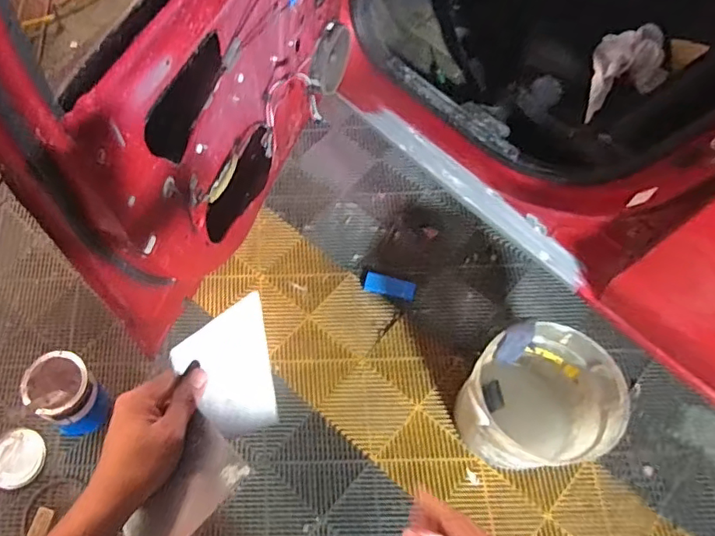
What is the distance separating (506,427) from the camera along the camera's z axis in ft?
5.02

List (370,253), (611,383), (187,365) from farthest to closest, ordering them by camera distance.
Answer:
(370,253), (611,383), (187,365)

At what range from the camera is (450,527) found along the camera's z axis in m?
0.52

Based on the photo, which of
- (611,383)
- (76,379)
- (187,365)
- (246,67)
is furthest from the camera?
(611,383)

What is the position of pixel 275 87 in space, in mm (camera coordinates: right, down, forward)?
(-176, -368, 1147)

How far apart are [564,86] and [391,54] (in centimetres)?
44.4

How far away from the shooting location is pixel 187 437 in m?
0.44

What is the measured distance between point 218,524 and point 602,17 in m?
1.64

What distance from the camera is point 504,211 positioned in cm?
148.8

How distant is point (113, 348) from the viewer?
4.774ft

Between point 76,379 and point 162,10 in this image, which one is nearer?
point 162,10

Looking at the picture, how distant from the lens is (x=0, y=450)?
1.21 meters

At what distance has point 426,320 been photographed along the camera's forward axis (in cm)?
161.0

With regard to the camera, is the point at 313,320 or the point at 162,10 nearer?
the point at 162,10

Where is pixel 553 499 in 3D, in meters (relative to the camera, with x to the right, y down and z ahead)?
(0.460, 0.565, 1.426)

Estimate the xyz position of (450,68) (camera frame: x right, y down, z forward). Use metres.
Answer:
(0.247, -0.569, 1.708)

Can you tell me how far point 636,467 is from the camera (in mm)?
1493

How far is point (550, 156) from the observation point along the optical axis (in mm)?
1400

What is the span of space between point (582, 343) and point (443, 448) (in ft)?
1.36

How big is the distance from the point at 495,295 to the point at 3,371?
1.38 m

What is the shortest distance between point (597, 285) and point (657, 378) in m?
0.46

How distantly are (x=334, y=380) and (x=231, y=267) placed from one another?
44.7 centimetres

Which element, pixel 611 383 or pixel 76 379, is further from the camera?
pixel 611 383
